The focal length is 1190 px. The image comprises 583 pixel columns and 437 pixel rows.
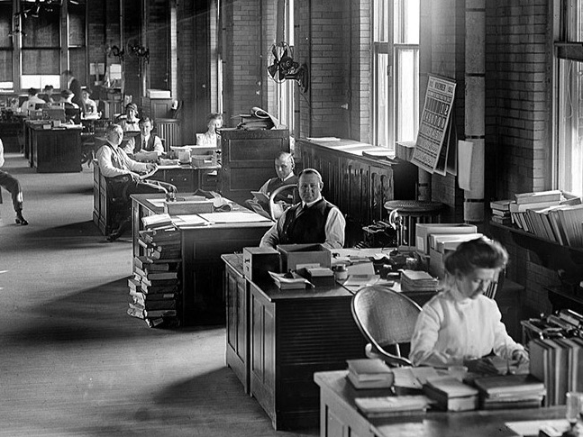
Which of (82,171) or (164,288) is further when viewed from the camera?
(82,171)

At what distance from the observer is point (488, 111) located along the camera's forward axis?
9.11m

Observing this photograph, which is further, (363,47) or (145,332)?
(363,47)

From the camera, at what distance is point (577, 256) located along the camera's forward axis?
286 inches

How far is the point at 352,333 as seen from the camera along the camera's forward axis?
7415 millimetres

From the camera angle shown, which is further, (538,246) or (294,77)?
(294,77)

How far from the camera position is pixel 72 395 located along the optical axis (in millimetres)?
8137

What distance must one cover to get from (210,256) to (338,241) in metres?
1.52

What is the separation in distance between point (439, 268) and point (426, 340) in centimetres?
204

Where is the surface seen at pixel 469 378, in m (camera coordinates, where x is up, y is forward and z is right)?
(-0.67, 4.96, 0.74)

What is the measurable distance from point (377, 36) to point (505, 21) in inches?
158

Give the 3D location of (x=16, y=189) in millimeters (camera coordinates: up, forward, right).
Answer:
(396, 16226, -3777)

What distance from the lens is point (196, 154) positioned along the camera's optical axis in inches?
643

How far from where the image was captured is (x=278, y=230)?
368 inches

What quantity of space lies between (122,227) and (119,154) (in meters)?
0.93

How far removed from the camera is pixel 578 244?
7.27m

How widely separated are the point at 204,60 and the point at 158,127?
2.37 meters

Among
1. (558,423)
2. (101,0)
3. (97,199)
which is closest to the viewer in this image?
(558,423)

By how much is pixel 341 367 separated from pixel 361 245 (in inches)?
121

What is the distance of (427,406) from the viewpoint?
4.73 m

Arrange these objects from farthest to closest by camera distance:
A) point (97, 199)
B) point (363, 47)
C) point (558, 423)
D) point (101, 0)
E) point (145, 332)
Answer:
point (101, 0) → point (97, 199) → point (363, 47) → point (145, 332) → point (558, 423)

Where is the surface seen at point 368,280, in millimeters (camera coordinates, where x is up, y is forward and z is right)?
(-404, 7714, 503)

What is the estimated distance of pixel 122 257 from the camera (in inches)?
539
